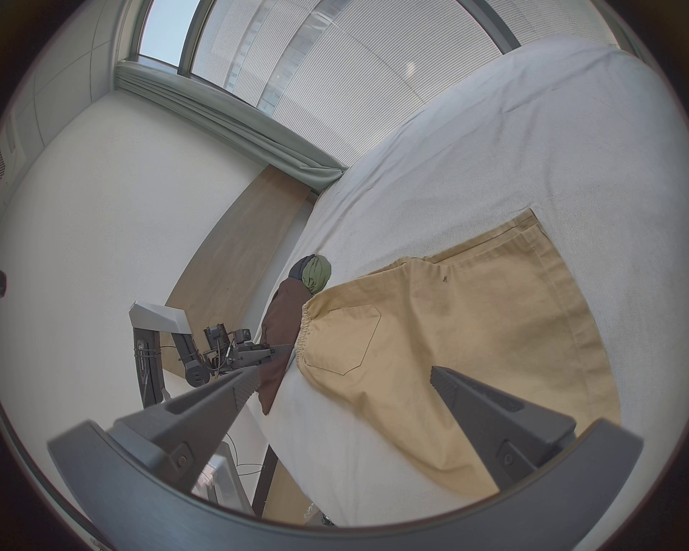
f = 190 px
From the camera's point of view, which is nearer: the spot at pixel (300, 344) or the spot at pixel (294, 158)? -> The spot at pixel (300, 344).
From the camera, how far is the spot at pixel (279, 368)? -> 18.2 inches.
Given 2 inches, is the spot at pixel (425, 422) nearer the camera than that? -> No.
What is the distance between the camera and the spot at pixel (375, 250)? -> 16.0 inches.
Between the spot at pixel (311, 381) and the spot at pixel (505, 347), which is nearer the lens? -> The spot at pixel (505, 347).
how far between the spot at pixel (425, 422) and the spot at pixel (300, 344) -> 11.9 inches.
